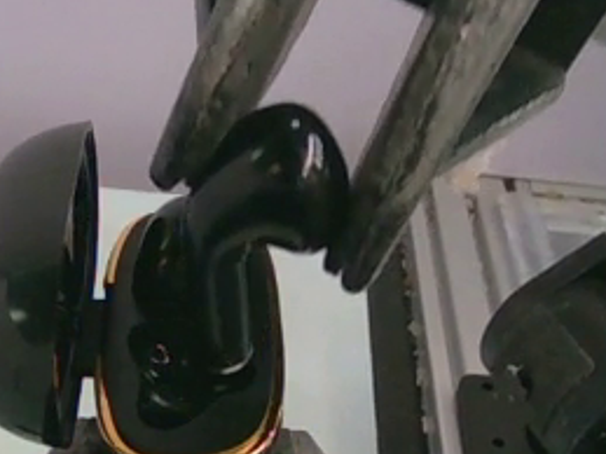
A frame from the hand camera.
What's the distance to pixel (597, 207) from the camera position, in mm?
approx. 712 mm
Distance of pixel (558, 134) from the lens, in mm?
approx. 710 mm
For this photo, is pixel (347, 335) or pixel (15, 209) closer to the camera?
pixel (15, 209)
